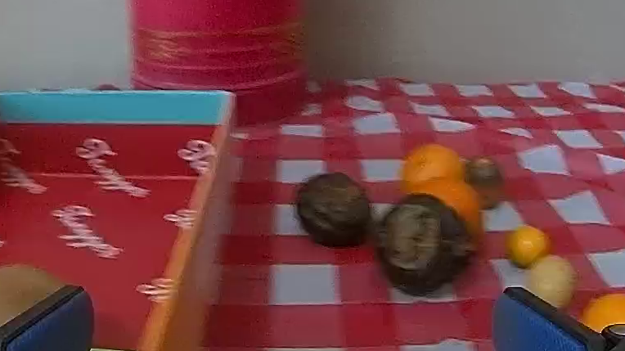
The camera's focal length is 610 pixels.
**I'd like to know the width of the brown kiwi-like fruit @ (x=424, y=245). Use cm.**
4.1cm

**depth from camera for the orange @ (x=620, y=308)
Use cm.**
20.8cm

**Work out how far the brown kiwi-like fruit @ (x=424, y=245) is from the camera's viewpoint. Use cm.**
25.7cm

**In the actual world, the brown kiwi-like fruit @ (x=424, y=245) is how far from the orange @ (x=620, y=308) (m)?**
0.088m

